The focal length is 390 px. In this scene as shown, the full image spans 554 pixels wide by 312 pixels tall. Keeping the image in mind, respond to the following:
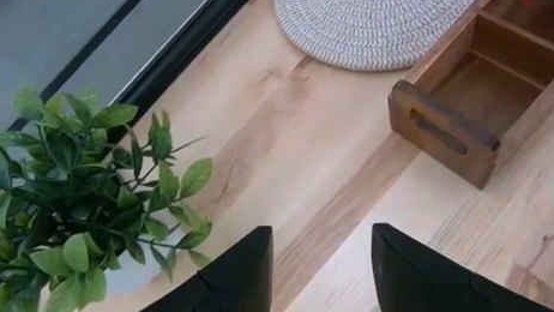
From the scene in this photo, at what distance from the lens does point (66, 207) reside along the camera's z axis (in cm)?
22.4

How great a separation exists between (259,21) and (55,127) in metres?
0.219

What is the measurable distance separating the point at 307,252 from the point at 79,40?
6.311 feet

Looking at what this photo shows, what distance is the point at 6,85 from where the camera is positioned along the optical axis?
1.911 meters

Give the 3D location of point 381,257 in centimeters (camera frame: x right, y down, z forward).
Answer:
(2.5, 2.5, 9.2)

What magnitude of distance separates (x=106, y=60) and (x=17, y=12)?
79.5 cm

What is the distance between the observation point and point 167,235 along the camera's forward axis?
0.230 meters

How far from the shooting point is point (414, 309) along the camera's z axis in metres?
0.075

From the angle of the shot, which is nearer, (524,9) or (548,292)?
(548,292)

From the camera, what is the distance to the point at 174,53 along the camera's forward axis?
1.226ft

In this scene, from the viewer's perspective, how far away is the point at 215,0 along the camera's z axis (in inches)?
15.13

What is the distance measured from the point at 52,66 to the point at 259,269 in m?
2.099

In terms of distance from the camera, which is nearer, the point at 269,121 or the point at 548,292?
the point at 548,292

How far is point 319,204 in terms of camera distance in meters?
0.288

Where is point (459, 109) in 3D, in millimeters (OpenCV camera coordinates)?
(131, -33, 275)

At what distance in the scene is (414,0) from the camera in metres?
0.321

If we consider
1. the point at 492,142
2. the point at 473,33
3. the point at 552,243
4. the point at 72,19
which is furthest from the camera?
the point at 72,19

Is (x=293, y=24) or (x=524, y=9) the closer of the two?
(x=524, y=9)

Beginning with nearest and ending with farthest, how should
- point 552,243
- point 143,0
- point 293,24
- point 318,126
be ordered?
point 552,243 → point 318,126 → point 293,24 → point 143,0

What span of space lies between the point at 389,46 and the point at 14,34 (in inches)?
90.59

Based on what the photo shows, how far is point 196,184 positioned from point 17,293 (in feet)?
0.350

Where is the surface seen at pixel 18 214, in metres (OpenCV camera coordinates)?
(-0.140, 0.032, 0.212)

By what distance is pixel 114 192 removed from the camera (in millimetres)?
237
